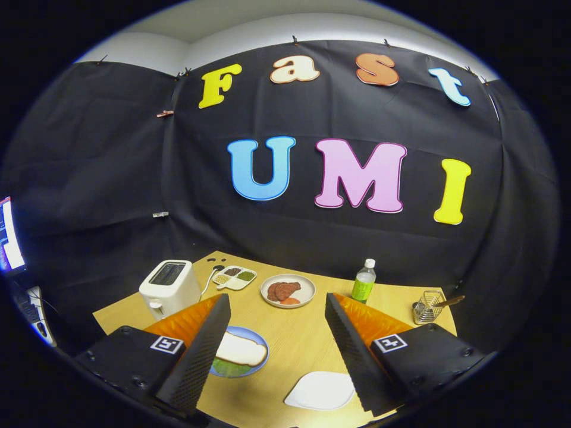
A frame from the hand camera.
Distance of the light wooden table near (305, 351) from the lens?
38.6 cm.
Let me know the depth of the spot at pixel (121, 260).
77.0 cm.
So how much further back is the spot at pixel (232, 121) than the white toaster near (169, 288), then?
41.3 cm.
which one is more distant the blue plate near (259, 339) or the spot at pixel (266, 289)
The spot at pixel (266, 289).
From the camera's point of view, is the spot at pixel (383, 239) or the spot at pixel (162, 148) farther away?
The spot at pixel (162, 148).
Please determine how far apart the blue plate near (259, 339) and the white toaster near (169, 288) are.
27.9 cm.
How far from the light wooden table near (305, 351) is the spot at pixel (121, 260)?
104.9 cm.
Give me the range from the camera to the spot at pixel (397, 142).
60.5 cm.
